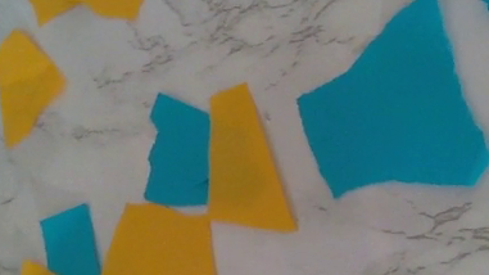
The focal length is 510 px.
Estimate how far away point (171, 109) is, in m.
0.234
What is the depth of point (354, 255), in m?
0.195
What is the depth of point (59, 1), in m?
0.267
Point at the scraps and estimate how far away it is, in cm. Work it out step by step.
Pixel: (392, 112)
Edges: (307, 134), (460, 82)
Apparent size = √((460 - 307)² + (134 - 82)²) = 162 px
Physical size ≈ 6.1 cm
Distance from the camera = focal length × physical size / apparent size = 510 × 6.1 / 162 = 19.2 cm
